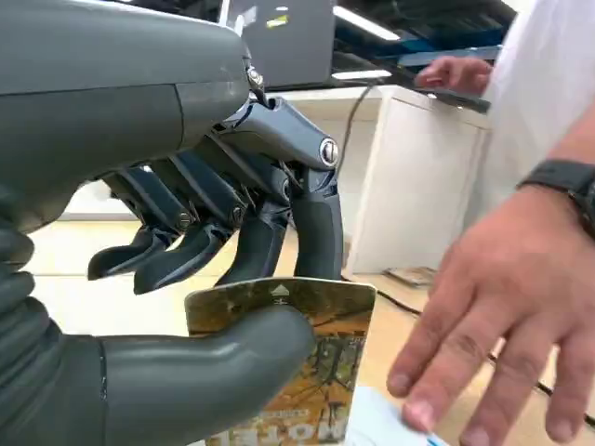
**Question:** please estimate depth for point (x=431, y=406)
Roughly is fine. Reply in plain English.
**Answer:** Point (x=431, y=406) sits about 19 centimeters away.

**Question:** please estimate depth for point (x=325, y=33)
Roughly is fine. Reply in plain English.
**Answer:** Point (x=325, y=33) sits about 61 centimeters away.

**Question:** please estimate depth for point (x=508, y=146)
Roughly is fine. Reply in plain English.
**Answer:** Point (x=508, y=146) sits about 57 centimeters away.

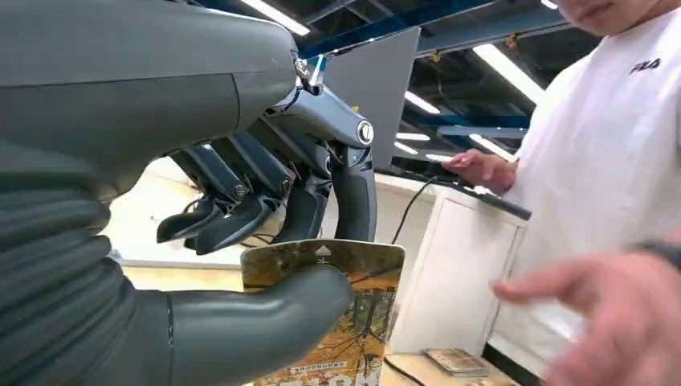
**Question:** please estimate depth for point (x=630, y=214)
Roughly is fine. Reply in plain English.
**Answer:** Point (x=630, y=214) sits about 48 centimeters away.

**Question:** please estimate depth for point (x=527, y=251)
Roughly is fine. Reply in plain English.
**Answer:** Point (x=527, y=251) sits about 59 centimeters away.

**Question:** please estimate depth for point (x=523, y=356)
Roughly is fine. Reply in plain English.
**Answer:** Point (x=523, y=356) sits about 54 centimeters away.

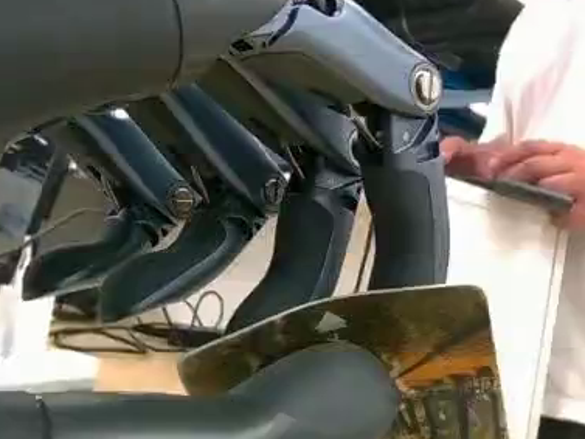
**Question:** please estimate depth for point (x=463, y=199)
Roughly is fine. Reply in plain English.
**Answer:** Point (x=463, y=199) sits about 55 centimeters away.

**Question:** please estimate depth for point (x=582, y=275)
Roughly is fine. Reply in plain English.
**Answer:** Point (x=582, y=275) sits about 64 centimeters away.

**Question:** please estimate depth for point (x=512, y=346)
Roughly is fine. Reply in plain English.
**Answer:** Point (x=512, y=346) sits about 60 centimeters away.

